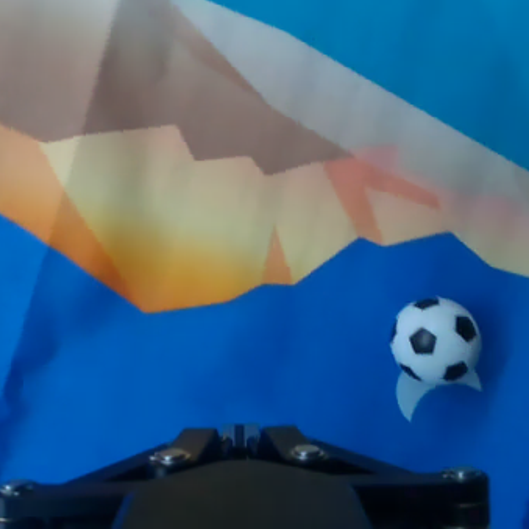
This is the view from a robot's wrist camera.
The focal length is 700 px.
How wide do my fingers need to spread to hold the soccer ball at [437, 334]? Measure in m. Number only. 0.034
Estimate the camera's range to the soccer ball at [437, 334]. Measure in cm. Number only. 27.6
